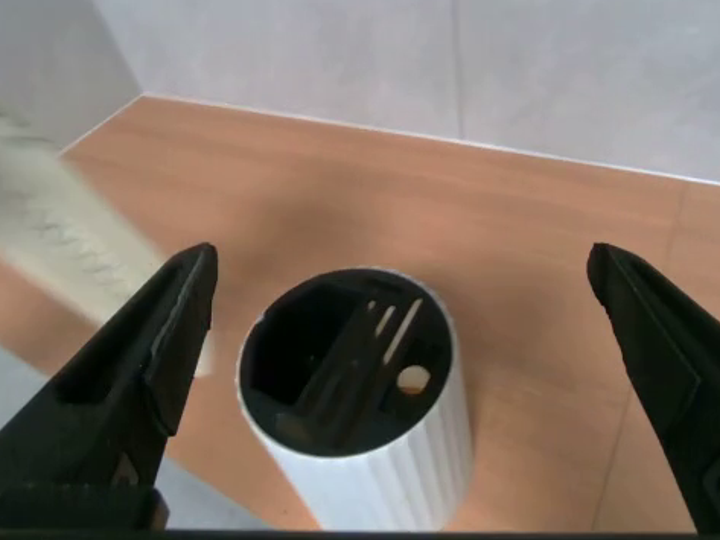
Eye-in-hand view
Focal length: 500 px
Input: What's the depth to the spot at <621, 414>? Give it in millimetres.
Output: About 467 millimetres from the camera.
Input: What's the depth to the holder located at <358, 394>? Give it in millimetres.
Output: About 320 millimetres from the camera.
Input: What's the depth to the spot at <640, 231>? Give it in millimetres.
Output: About 604 millimetres from the camera.
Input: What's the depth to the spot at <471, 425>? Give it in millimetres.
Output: About 490 millimetres from the camera.
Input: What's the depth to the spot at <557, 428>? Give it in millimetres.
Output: About 471 millimetres from the camera.
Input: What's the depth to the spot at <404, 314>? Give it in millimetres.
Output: About 344 millimetres from the camera.
